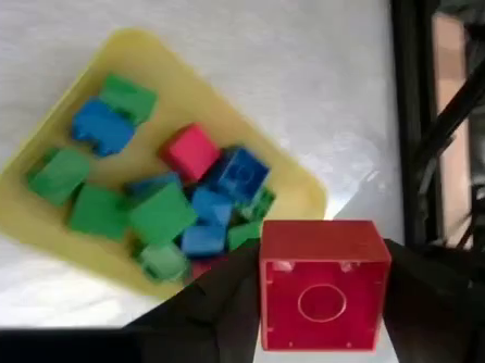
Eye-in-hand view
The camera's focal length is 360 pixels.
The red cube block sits 0.8 inches from the gripper's fingertips.
